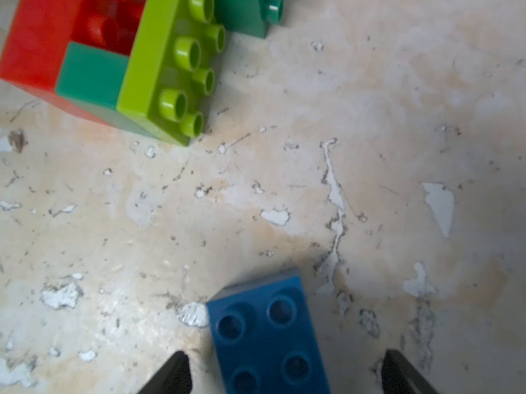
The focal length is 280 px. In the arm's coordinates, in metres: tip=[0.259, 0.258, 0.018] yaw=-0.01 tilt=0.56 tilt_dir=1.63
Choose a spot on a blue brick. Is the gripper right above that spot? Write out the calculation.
Blue brick: at (261, 323)
Spot straight below the gripper: (279, 365)
Offset right in the image: about -0.005 m
Offset up in the image: about 0.016 m
Image right, in the arm's axes = (cos(yaw), sin(yaw)) = (cos(-0.01), sin(-0.01)) = (1.000, -0.010)
Image up, in the arm's axes = (-sin(yaw), cos(yaw)) = (0.010, 1.000)
Move = offset right * image right + offset up * image up = -0.005 * (1.000, -0.010) + 0.016 * (0.010, 1.000) = (-0.005, 0.016) m
New position = tip + move = (0.259, 0.258) + (-0.005, 0.016) = (0.254, 0.274) m
Distance to move = sqrt((-0.005)^2 + 0.016^2) = 0.017 m
Lined up (within 0.02 m)? 0.017 < 0.02, so yes
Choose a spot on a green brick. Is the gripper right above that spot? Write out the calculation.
Green brick: at (170, 76)
Spot straight below the gripper: (279, 365)
Offset right in the image: about -0.035 m
Offset up in the image: about 0.088 m
Image right, in the arm's axes = (cos(yaw), sin(yaw)) = (cos(-0.01), sin(-0.01)) = (1.000, -0.010)
Image up, in the arm's axes = (-sin(yaw), cos(yaw)) = (0.010, 1.000)
Move = offset right * image right + offset up * image up = -0.035 * (1.000, -0.010) + 0.088 * (0.010, 1.000) = (-0.034, 0.088) m
New position = tip + move = (0.259, 0.258) + (-0.034, 0.088) = (0.225, 0.346) m
Distance to move = sqrt((-0.034)^2 + 0.088^2) = 0.094 m
Lined up (within 0.02 m)? 0.094 >= 0.02, so no
